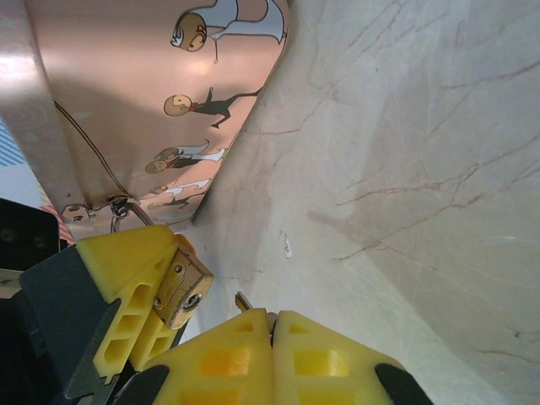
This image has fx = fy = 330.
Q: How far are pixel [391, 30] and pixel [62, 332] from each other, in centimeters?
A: 15.3 cm.
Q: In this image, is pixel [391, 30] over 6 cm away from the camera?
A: Yes.
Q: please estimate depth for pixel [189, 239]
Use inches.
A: 12.5 in.
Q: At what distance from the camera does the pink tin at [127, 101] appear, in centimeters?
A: 10.8 cm.
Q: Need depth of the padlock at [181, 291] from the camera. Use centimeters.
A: 14.1 cm.
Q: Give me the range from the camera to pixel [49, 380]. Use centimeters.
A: 13.3 cm.
